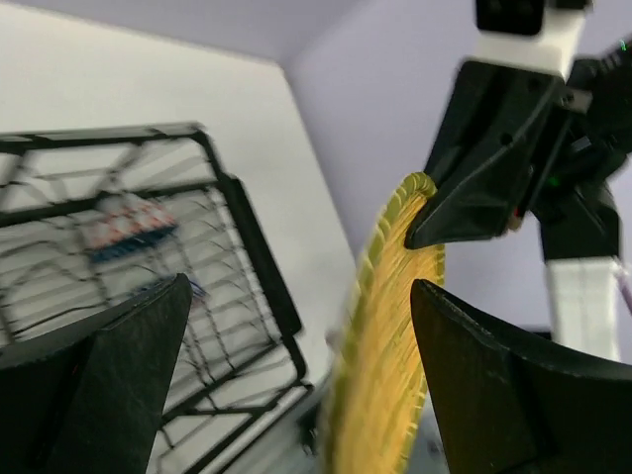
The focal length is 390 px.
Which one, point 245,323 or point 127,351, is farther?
point 245,323

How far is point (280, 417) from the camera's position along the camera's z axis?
646 millimetres

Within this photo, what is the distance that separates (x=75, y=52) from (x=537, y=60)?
627 millimetres

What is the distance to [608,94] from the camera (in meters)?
0.261

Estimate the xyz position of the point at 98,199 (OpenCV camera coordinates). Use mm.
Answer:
(-258, -45, 456)

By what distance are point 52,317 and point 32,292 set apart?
3.6 centimetres

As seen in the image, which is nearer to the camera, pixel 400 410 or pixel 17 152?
pixel 400 410

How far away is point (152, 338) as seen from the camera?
0.114 metres

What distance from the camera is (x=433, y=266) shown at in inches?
9.93

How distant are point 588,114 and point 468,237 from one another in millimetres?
135

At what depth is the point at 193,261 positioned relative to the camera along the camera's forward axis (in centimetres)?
59.7

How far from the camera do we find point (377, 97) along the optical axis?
875mm

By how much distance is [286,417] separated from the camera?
25.73 inches

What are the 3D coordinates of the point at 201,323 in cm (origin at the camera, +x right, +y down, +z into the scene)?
(-17.1, 12.9, 57.8)

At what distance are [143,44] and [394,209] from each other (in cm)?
68.7

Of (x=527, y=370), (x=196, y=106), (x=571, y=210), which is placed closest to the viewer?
(x=527, y=370)

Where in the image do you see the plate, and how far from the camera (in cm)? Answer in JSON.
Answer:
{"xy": [391, 345], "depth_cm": 20.2}

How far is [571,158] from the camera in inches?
11.65
